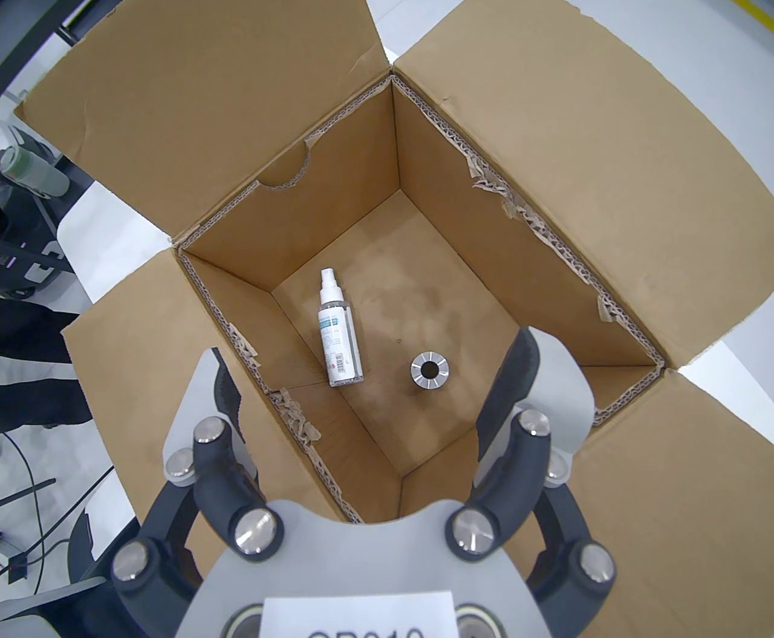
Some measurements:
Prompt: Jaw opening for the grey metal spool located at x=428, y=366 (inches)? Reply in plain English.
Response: 1.5 in or so.

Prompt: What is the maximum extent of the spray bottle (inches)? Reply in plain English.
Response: I'd put the spray bottle at 5.4 in.

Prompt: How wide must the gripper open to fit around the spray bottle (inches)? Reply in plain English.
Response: Approximately 1.5 in.

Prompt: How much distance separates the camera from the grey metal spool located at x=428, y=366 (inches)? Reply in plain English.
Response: That's 11.9 in.

